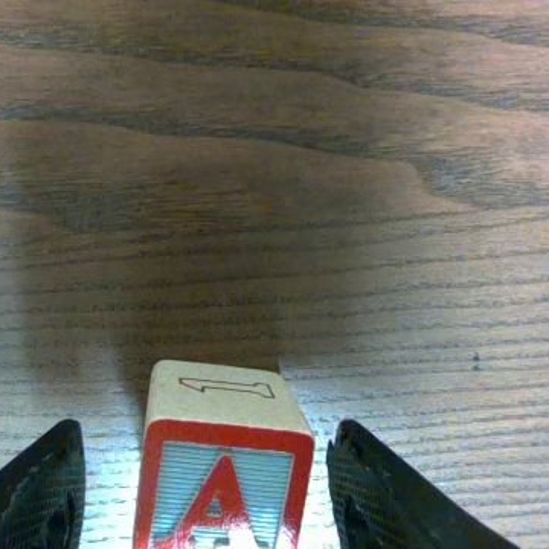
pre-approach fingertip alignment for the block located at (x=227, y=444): 5mm to the right, 9mm up
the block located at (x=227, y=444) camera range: 84mm
